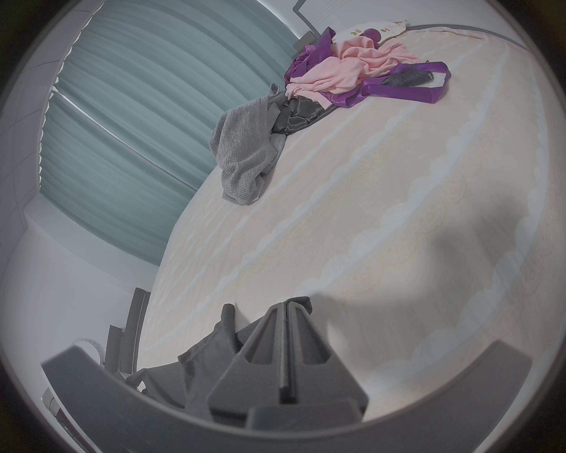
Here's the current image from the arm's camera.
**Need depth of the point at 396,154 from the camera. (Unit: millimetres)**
110

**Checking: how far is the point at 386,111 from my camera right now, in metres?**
0.139

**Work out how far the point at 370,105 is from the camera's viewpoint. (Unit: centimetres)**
16.5

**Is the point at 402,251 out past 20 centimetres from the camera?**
No.

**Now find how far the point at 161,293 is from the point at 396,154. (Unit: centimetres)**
81.4

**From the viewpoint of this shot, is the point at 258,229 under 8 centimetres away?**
No.

